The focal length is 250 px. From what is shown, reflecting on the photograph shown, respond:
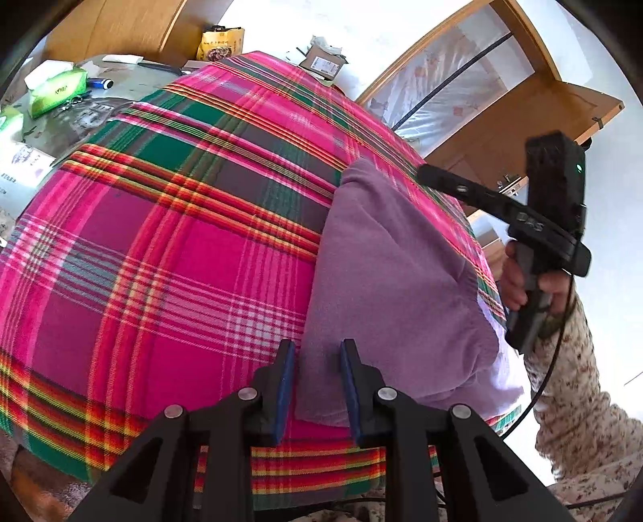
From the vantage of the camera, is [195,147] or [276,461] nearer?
[276,461]

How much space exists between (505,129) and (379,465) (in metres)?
1.843

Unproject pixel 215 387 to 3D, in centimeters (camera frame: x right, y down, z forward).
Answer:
(-4.8, 4.9, 10.0)

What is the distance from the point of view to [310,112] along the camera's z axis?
305 millimetres

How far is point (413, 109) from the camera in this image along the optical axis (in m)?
1.393

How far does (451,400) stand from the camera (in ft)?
0.583

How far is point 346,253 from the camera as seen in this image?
16.5cm

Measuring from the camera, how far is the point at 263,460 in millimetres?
94

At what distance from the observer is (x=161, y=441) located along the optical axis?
0.171ft

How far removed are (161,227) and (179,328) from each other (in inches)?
2.30

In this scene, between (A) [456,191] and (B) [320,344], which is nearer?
(B) [320,344]

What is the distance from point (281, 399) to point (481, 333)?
0.199m

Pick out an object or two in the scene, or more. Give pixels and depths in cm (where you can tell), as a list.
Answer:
- yellow bag (221, 40)
- cardboard box (322, 60)
- green tissue box (56, 90)
- side table (121, 84)
- speckled sleeve (571, 382)
- purple garment (394, 289): 17.2 cm

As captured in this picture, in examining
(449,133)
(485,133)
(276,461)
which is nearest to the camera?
(276,461)

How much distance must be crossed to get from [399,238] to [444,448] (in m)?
0.169

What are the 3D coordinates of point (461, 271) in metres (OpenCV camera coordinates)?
(0.147, -0.011, 0.224)

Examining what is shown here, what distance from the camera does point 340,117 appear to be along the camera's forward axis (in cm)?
37.6

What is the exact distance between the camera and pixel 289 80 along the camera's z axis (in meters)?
0.354
